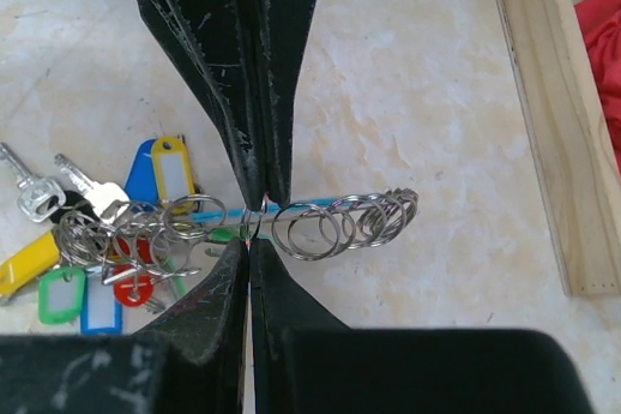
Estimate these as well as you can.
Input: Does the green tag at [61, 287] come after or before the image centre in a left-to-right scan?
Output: Before.
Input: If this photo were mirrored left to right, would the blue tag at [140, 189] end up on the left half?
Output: No.
